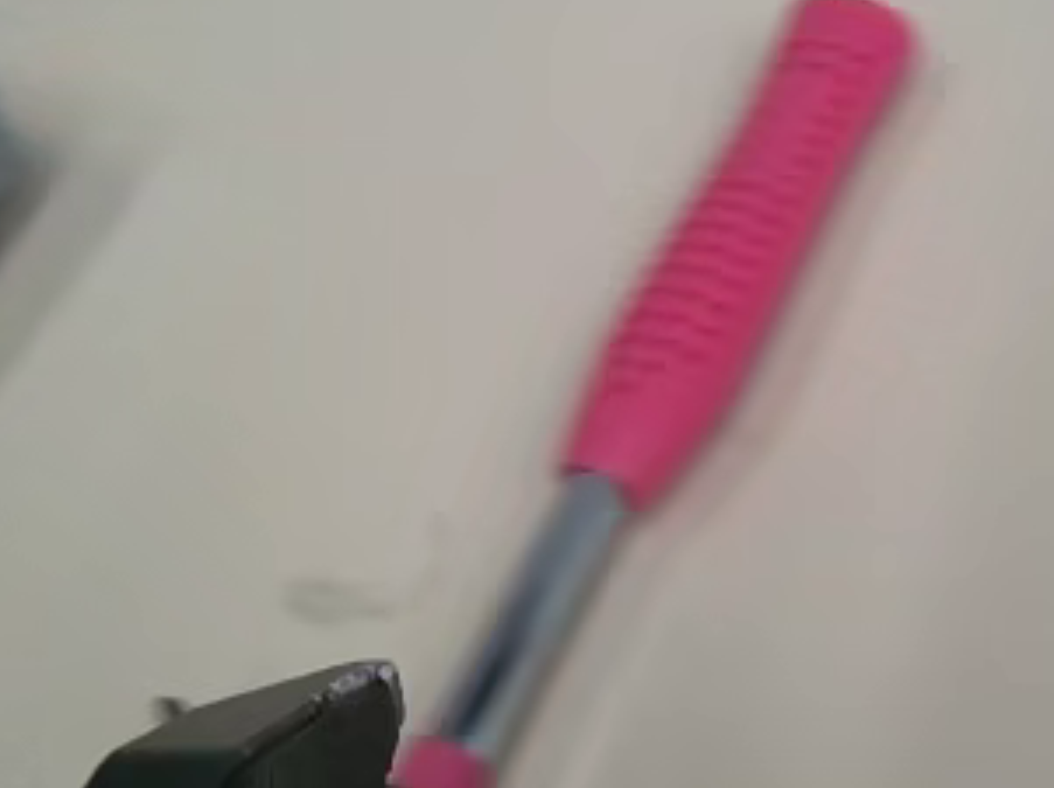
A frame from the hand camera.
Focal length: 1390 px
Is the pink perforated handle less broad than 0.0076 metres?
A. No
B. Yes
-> A.
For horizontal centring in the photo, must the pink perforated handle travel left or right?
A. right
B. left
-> B.
